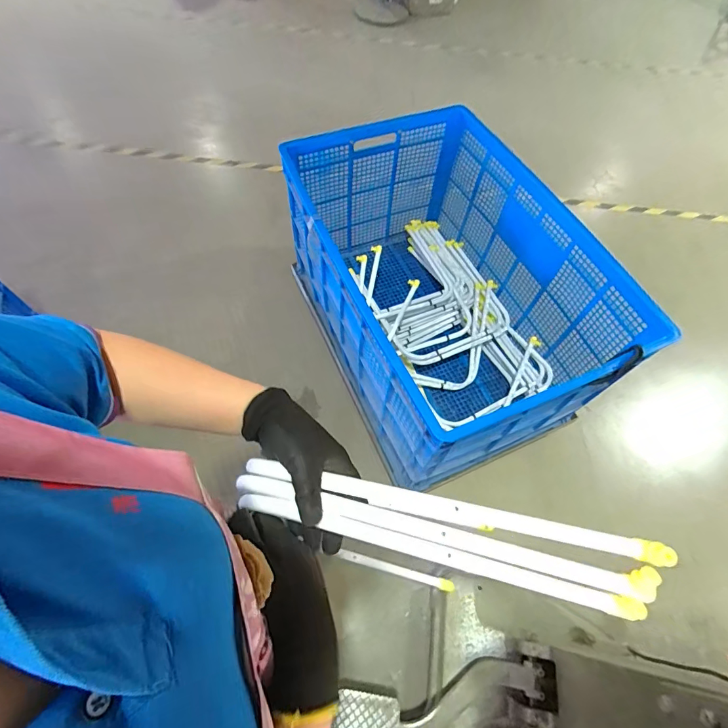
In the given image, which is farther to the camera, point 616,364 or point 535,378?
point 535,378

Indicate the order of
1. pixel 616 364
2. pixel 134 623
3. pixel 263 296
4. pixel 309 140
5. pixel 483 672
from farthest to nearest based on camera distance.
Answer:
1. pixel 263 296
2. pixel 309 140
3. pixel 483 672
4. pixel 616 364
5. pixel 134 623

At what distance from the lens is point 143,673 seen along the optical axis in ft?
0.557

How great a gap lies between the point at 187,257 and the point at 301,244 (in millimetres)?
766

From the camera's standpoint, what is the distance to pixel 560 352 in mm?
1407

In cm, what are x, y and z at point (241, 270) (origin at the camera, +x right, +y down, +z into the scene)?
(-59.5, -45.5, 198.0)

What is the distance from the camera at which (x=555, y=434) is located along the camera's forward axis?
1521 millimetres

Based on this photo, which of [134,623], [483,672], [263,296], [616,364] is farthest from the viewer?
[263,296]

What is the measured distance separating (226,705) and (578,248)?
1.319 metres

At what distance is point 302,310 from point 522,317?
0.941 m

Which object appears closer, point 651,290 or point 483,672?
point 483,672

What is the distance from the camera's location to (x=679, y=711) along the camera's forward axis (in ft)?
1.924

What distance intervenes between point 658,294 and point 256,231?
214.4 cm

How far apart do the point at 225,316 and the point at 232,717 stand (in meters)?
1.935

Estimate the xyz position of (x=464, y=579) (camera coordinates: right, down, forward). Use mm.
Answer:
(302, 647, 1222)

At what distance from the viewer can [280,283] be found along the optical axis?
1855mm

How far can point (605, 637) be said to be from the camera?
116.0 centimetres

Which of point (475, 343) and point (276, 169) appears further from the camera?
point (276, 169)

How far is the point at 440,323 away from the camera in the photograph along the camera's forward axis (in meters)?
1.621

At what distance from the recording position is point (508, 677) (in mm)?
1055

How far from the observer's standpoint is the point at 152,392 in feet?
1.248

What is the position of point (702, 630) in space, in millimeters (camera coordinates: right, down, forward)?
(1025, 806, 1231)

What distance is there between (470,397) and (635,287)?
2.050ft
